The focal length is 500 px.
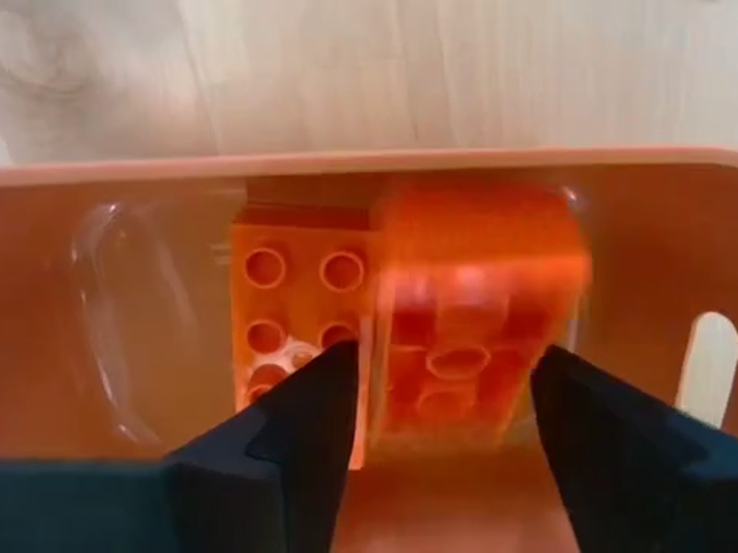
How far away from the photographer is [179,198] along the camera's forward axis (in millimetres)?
126

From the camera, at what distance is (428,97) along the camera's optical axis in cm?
12.7

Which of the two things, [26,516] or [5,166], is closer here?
[26,516]

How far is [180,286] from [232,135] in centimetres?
4.1

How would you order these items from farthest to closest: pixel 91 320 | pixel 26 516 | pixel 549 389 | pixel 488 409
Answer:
pixel 91 320 > pixel 488 409 > pixel 549 389 > pixel 26 516

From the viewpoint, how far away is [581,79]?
0.426 ft

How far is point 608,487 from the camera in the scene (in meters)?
0.070

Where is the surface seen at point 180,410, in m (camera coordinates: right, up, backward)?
(-0.054, -0.039, -0.147)

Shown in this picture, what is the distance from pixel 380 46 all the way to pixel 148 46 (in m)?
0.054

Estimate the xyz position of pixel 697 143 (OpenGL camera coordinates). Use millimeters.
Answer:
(95, 38, -137)

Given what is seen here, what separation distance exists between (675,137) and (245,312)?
127mm

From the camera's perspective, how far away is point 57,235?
0.411 ft

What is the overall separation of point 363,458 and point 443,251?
0.057 m

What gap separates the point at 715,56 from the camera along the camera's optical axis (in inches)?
5.20

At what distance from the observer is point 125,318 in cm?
13.5

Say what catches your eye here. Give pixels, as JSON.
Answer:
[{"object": "orange tray", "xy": [703, 231]}]

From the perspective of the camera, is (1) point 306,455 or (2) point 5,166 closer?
(1) point 306,455

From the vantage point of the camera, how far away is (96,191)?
0.123 meters
